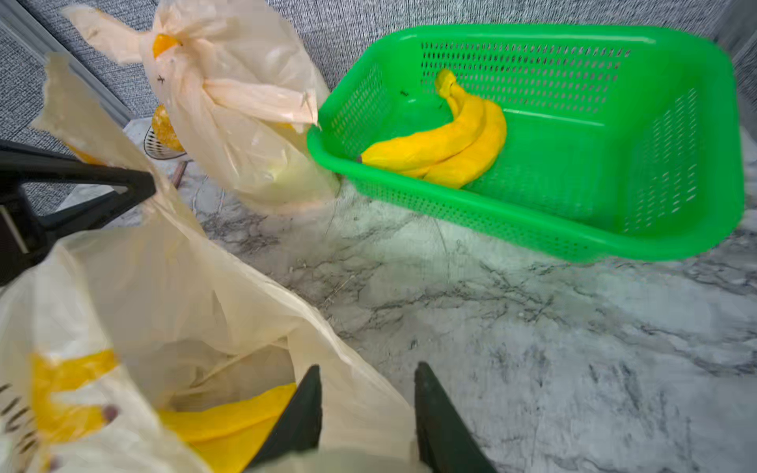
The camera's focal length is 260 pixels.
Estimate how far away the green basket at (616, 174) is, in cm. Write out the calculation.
Real size ≈ 25.7 cm
Edge pixels: (524, 245), (528, 25)
Size in the image = √((528 - 524)² + (245 - 25)²) = 220 px
Distance = focal length · real size / size in the image = 260 · 25.7 / 220 = 30.4 cm
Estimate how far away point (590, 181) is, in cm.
31.6
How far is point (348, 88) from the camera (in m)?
0.354
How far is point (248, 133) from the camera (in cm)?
25.6
